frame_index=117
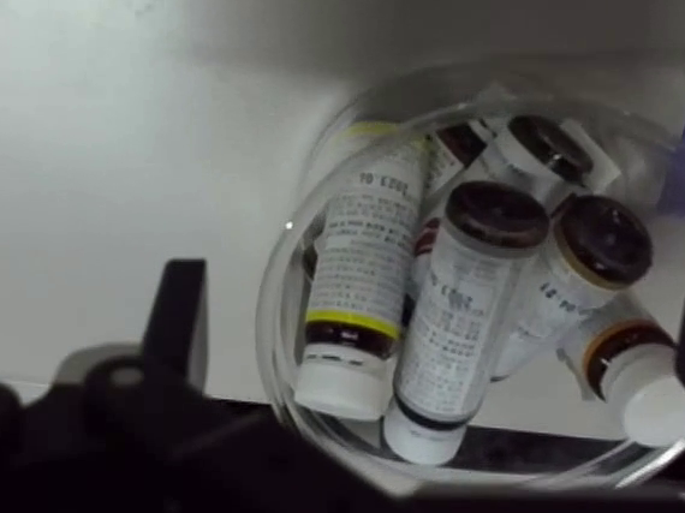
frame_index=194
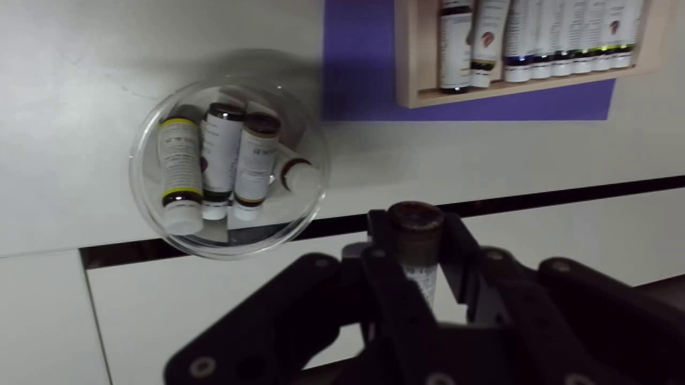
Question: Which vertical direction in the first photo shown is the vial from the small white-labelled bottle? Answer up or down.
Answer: Up

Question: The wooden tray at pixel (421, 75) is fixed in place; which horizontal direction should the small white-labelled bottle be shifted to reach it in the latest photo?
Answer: Right

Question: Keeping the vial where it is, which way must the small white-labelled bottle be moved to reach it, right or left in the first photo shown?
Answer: Right

